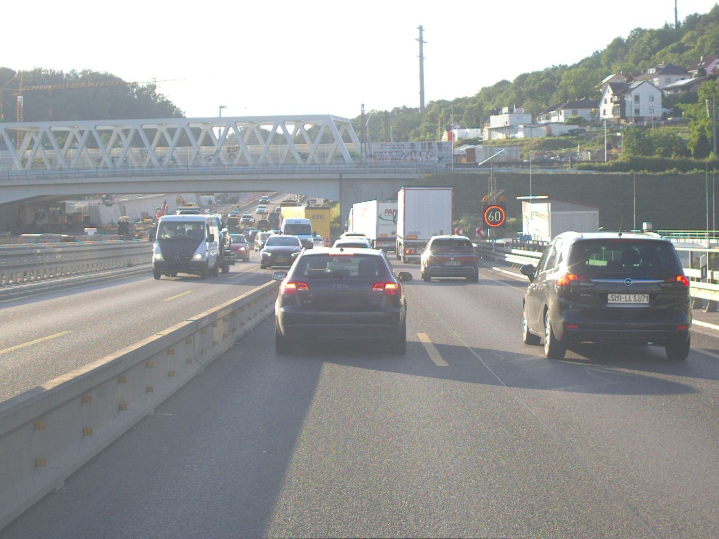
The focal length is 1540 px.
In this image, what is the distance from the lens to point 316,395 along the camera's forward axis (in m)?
15.0

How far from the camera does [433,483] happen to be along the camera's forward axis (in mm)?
9728

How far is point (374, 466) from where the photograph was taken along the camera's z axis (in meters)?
10.4

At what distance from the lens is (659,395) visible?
50.3 feet

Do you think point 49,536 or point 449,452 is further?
point 449,452

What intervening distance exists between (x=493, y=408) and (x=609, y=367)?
4.86 m

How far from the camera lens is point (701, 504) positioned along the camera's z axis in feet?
29.4

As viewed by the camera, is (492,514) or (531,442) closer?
(492,514)

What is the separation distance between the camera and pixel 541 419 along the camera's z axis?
514 inches

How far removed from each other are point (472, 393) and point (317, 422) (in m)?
2.89

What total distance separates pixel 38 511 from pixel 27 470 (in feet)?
0.76

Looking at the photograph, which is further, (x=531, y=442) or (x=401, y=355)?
(x=401, y=355)

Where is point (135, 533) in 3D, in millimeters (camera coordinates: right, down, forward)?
(-1173, 1370, 8061)

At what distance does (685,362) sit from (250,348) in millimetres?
5954

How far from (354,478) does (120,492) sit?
1.53m

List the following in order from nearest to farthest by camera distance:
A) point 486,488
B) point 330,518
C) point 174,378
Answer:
point 330,518
point 486,488
point 174,378

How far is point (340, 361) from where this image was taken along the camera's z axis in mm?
19035

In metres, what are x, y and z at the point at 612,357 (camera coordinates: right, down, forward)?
(3.29, 1.14, 20.04)

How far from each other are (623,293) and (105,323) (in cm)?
1160

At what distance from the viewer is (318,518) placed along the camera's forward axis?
8474mm

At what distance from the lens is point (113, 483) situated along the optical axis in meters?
9.53

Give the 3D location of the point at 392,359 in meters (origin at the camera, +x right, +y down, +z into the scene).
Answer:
(0.42, 1.13, 19.52)

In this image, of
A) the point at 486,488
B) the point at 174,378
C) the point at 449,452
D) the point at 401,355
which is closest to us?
the point at 486,488
